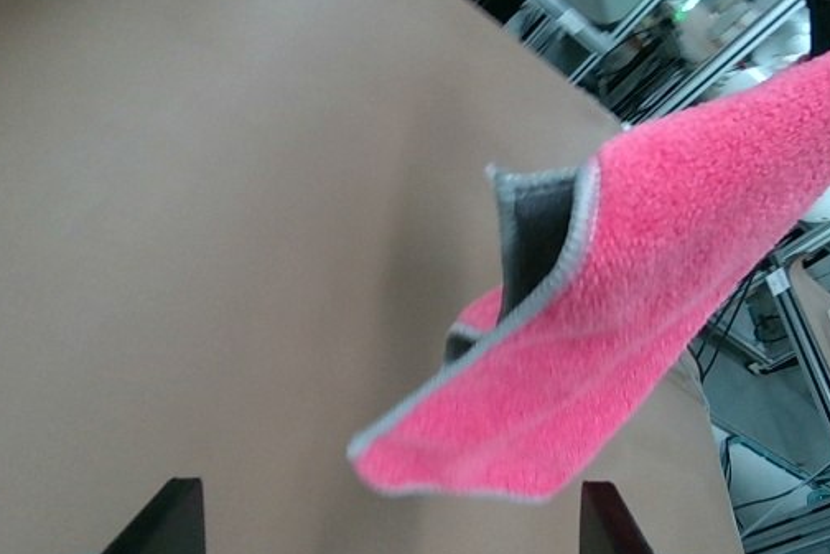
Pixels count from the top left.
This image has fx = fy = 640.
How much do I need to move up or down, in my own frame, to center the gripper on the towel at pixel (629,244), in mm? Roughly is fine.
Up 60 mm
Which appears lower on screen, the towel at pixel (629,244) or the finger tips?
The finger tips
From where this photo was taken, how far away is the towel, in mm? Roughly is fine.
Approximately 218 mm
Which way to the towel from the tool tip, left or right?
Right
